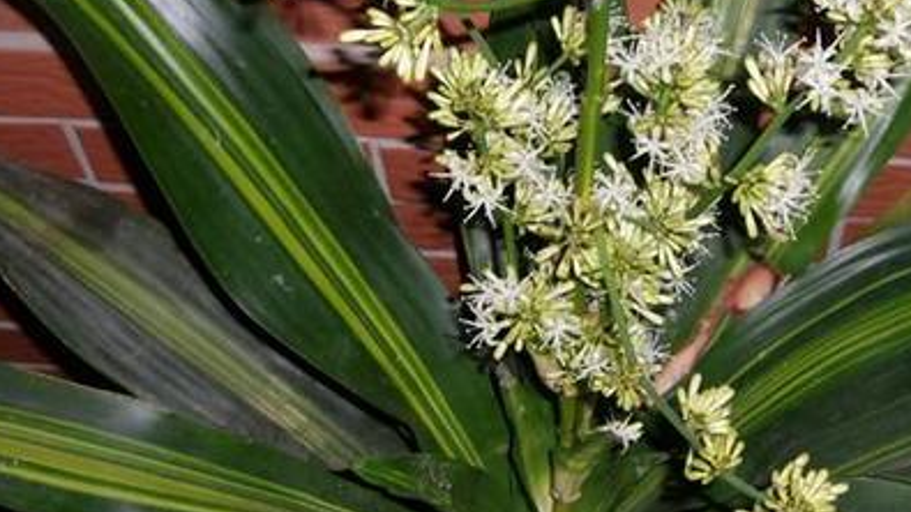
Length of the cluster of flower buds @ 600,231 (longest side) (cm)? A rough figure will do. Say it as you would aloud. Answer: Eighteen centimetres.
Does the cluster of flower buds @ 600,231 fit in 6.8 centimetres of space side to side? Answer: No.
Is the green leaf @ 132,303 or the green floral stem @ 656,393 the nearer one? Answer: The green floral stem.
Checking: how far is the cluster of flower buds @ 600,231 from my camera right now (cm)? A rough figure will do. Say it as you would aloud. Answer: Ninety-nine centimetres.
